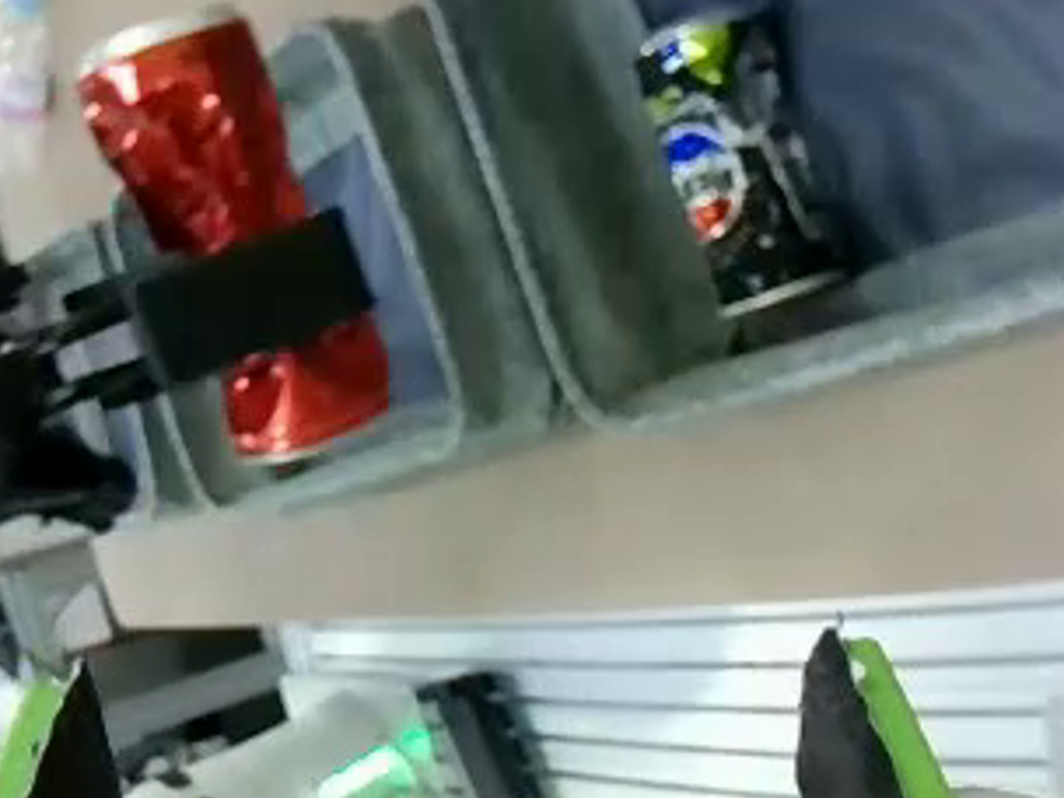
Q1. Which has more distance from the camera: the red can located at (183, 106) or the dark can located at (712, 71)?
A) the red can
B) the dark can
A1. B

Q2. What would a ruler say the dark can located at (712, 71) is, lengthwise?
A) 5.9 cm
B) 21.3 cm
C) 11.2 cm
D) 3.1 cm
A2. C

